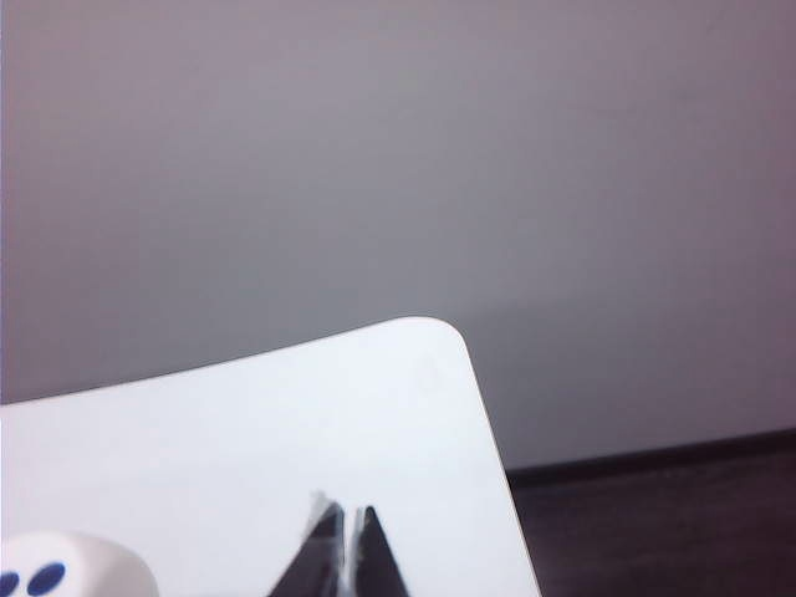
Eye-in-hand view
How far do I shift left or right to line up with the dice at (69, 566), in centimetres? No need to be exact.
14 cm to the left

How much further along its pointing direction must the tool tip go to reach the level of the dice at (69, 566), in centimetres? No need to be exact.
~8 cm

